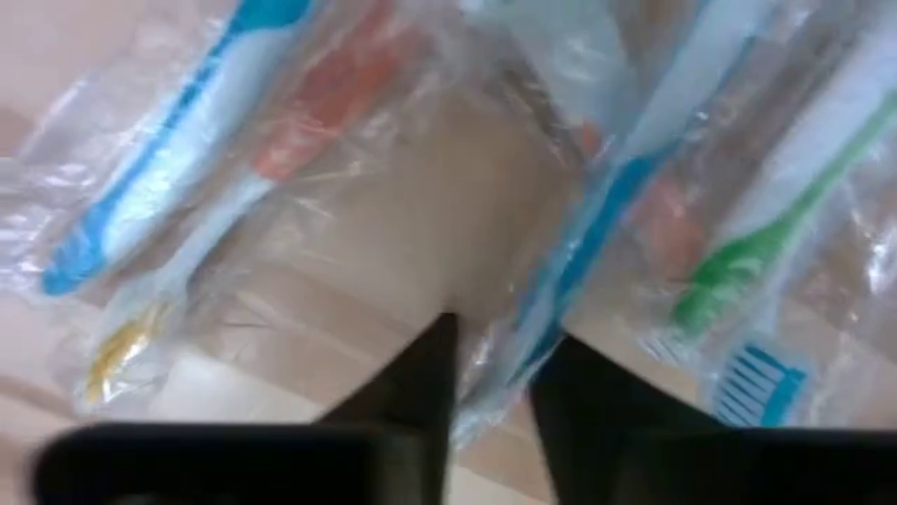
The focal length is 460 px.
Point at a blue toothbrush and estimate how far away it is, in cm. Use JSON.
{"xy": [163, 169], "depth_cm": 8.2}
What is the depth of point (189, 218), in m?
0.090
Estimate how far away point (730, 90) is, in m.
0.077
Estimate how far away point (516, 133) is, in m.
0.083
